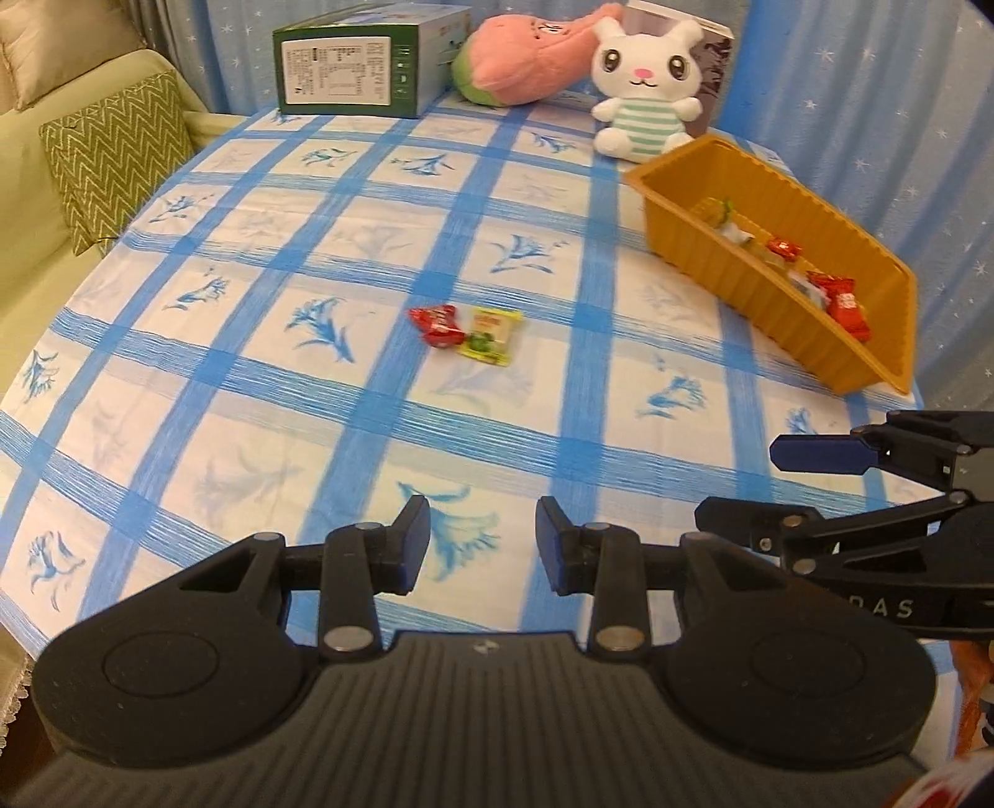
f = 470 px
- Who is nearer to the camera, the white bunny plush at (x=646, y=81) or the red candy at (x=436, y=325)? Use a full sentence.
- Checking the white bunny plush at (x=646, y=81) against the red candy at (x=436, y=325), the one with less depth is the red candy.
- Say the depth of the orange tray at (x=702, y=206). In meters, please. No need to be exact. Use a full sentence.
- In camera coordinates, the orange tray at (x=702, y=206) has a depth of 0.42m.
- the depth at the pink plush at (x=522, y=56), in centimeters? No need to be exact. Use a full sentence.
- From the lens, the pink plush at (x=522, y=56) is about 45cm away.
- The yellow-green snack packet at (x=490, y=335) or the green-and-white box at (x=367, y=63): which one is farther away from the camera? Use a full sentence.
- Of the yellow-green snack packet at (x=490, y=335) and the green-and-white box at (x=367, y=63), the one with the larger depth is the green-and-white box.
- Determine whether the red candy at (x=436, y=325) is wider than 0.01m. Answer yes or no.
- Yes
